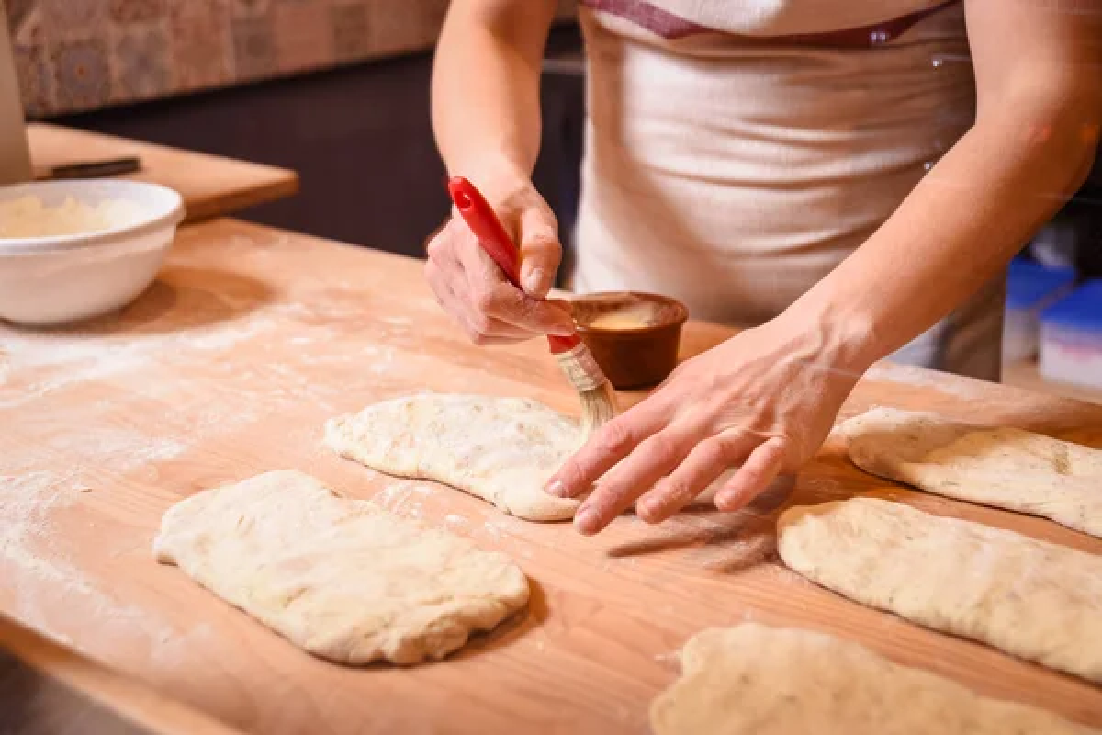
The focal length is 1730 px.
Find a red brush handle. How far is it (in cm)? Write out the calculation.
Pixel: (496, 243)
Edge pixels: (452, 177), (566, 351)
Span in pixels = sqrt((566 - 452)^2 + (351 - 177)^2) = 208 px
True span: about 12.5 cm
Depth = focal length * true span / span in pixels = 1730 * 12.5 / 208 = 104.0 cm
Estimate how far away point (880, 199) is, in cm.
123.7
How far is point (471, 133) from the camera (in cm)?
125.4
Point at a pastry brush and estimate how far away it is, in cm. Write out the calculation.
Pixel: (559, 344)
Edge pixels: (454, 177), (608, 419)
Span in pixels = sqrt((608 - 454)^2 + (419 - 177)^2) = 287 px
True span: about 17.5 cm
Depth = focal length * true span / span in pixels = 1730 * 17.5 / 287 = 105.5 cm
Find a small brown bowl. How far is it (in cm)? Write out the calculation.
Pixel: (630, 335)
Edge pixels: (572, 304), (676, 359)
Span in pixels = sqrt((676 - 572)^2 + (359 - 304)^2) = 118 px
True span: about 7.8 cm
Depth = focal length * true span / span in pixels = 1730 * 7.8 / 118 = 114.4 cm
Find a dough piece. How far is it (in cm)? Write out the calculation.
Pixel: (337, 570)
Edge pixels: (164, 522), (509, 614)
Span in pixels = sqrt((509 - 164)^2 + (614 - 522)^2) = 357 px
True span: about 19.2 cm
Depth = focal length * true span / span in pixels = 1730 * 19.2 / 357 = 93.0 cm
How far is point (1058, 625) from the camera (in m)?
0.866
